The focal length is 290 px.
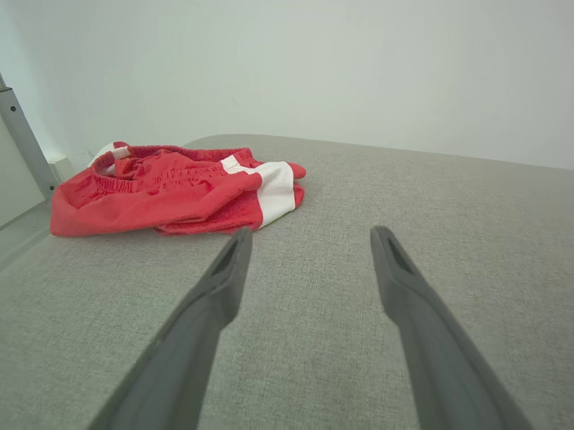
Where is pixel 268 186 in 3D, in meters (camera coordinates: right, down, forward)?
(-0.017, -0.026, 0.275)

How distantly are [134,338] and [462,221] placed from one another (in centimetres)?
29.1

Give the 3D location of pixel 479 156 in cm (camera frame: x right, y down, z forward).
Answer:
(40.3, -12.3, 57.7)

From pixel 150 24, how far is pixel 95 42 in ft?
0.507

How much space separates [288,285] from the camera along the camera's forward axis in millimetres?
218

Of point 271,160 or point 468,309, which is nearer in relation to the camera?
point 468,309

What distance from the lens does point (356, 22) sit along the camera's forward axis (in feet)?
1.723

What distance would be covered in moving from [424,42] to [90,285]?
0.612 metres

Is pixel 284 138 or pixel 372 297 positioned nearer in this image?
pixel 372 297

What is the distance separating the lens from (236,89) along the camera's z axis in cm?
64.5

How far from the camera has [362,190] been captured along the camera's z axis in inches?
12.49

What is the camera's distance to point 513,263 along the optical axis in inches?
8.70

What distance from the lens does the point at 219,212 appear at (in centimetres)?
25.5

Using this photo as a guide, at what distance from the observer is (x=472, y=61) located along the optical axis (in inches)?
19.82

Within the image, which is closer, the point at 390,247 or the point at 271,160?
the point at 390,247

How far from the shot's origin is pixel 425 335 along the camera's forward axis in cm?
6.5

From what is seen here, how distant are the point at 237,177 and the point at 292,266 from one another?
0.332 ft
